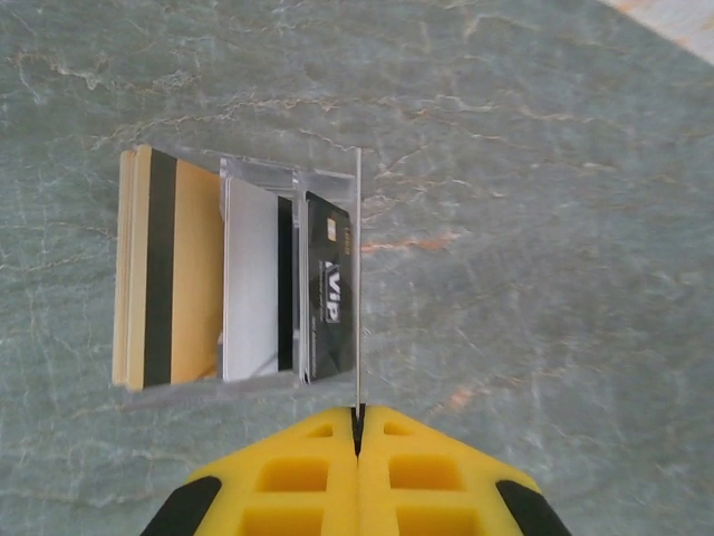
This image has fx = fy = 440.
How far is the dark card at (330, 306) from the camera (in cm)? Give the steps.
True size ≈ 8.5 cm
Edge pixels: (329, 202), (331, 375)
Size in pixels = √((331 - 329)² + (375 - 202)²) = 173 px
Depth = focal length × true size / size in pixels = 440 × 8.5 / 173 = 21.6 cm
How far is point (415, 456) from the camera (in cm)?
7.0
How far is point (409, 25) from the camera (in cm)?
29.6
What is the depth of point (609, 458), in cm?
31.6
